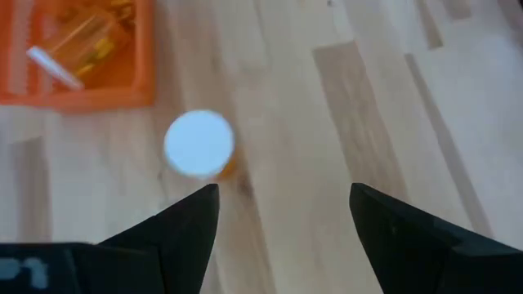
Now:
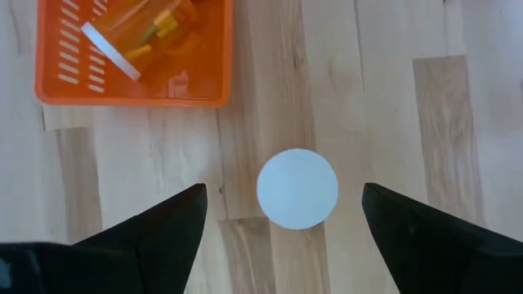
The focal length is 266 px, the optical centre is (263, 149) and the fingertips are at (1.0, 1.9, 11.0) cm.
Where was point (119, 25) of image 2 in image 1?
[60, 47]
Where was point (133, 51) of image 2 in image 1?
[78, 69]
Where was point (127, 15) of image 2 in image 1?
[66, 39]
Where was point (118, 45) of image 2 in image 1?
[61, 63]
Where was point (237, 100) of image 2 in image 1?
[168, 98]
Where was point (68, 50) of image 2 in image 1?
[17, 68]
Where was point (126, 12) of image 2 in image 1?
[64, 38]
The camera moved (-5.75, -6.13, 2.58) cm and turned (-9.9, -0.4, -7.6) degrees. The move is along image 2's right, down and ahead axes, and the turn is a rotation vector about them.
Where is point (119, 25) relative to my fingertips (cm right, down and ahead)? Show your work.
Match in image 1: (60, 47)
Lens distortion: small
With the camera's turn undone = (60, 47) rotated by (9.9, 0.4, 7.6) degrees = (63, -39)
Shift in y = -39 - 25 = -64 px
Pixels from centre = -39 - 149 = -188 px
Depth = (focal length * move down - pixels from centre * move ahead) / shift = (266 * (-6.13) - (-188) * 2.58) / (-64) = (-1630.58 - (-485.04)) / (-64) = -1145.54 / (-64) = 17.9 cm
Right of the camera ≈ -9.9 cm
Down from the camera ≈ -8.4 cm
From the fingertips = (right, down, depth) - fingertips = (-9.9, -8.4, 17.9) - (1.0, 1.9, 11.0) = (-10.9, -10.3, 6.9) cm
Between the fingers? no
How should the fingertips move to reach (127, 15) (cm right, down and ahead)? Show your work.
Match in image 1: (66, 39)
Lens distortion: small
With the camera's turn undone = (66, 39) rotated by (9.9, 0.4, 7.6) degrees = (70, -47)
Shift in y = -47 - 15 = -62 px
Pixels from centre = -47 - 149 = -196 px
Depth = (focal length * move down - pixels from centre * move ahead) / shift = (266 * (-6.13) - (-196) * 2.58) / (-62) = (-1630.58 - (-505.68)) / (-62) = -1124.9 / (-62) = 18.1 cm
Right of the camera ≈ -9.4 cm
Down from the camera ≈ -9.3 cm
From the fingertips = (right, down, depth) - fingertips = (-9.4, -9.3, 18.1) - (1.0, 1.9, 11.0) = (-10.4, -11.2, 7.1) cm
Between the fingers? no
